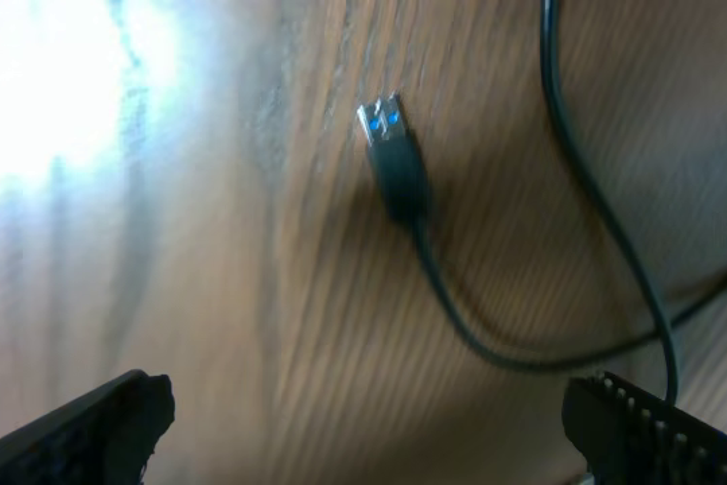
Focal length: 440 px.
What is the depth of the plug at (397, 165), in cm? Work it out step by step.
Real span ≈ 4.4 cm
Endpoints: (377, 100), (415, 222)
Span in the image = √((415 − 377)² + (222 − 100)²) = 128 px
Distance from the camera = focal length × real span ÷ span in the image = 440 × 4.4 ÷ 128 = 15.1 cm
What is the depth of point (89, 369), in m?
0.165
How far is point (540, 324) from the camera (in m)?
0.183
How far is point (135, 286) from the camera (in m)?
0.153
